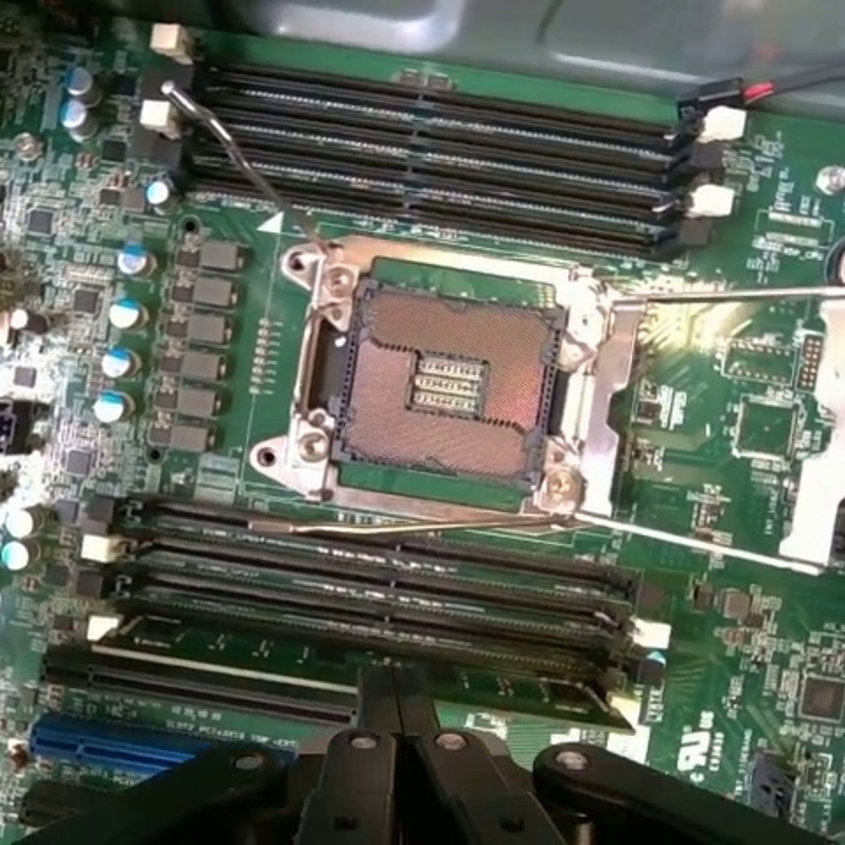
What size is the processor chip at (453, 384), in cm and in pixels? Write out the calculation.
Real size ≈ 5.7 cm
Opposite edges: (349, 369), (550, 399)
Size in pixels = √((550 - 349)² + (399 - 369)²) = 203 px
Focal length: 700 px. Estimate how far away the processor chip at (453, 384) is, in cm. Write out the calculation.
Depth = focal length · real size / size in pixels = 700 · 5.7 / 203 = 19.7 cm
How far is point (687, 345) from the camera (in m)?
0.196
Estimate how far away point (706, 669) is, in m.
0.197
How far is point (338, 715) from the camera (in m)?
0.194
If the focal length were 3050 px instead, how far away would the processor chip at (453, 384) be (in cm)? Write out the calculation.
Depth = focal length · real size / size in pixels = 3050 · 5.7 / 203 = 85.6 cm
